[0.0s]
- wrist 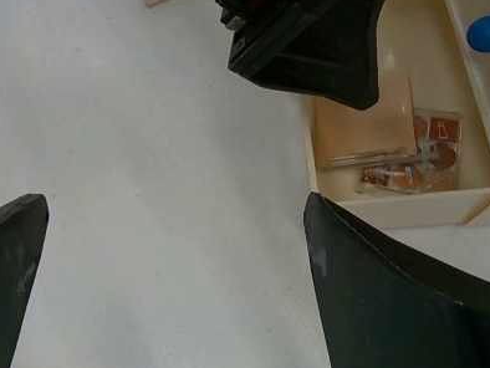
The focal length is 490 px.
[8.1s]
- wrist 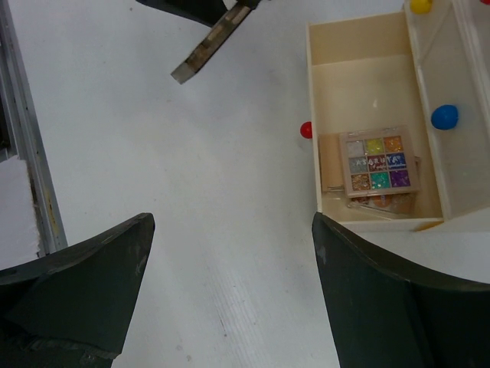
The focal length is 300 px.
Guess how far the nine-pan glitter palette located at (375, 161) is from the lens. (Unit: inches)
12.2 inches.

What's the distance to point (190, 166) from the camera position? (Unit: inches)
15.4 inches.

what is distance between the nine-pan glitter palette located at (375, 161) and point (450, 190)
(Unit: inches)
3.3 inches.

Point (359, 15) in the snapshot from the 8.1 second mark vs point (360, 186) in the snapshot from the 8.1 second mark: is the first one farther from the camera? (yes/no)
Yes.

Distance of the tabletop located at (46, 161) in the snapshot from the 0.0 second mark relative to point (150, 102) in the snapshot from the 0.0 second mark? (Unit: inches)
4.0 inches.

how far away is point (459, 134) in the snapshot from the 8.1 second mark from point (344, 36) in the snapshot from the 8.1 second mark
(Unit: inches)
7.5 inches.

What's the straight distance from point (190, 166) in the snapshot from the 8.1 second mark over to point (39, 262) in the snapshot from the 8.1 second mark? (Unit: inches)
12.2 inches.

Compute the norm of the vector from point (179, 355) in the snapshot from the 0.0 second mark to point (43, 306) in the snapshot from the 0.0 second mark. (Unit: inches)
4.3 inches.

